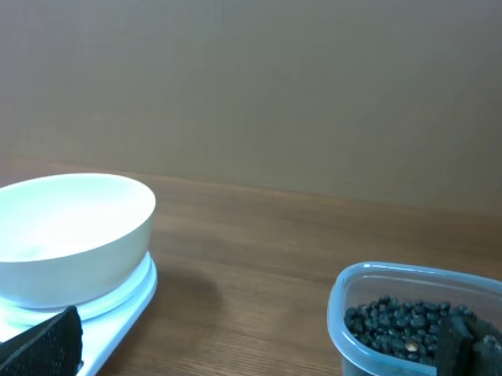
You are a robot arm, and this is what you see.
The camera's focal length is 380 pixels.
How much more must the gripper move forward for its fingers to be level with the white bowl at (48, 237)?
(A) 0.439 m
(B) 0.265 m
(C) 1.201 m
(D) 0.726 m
B
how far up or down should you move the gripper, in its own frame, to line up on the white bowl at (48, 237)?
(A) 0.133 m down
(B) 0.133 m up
A
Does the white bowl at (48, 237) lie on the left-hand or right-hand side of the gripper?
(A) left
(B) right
A
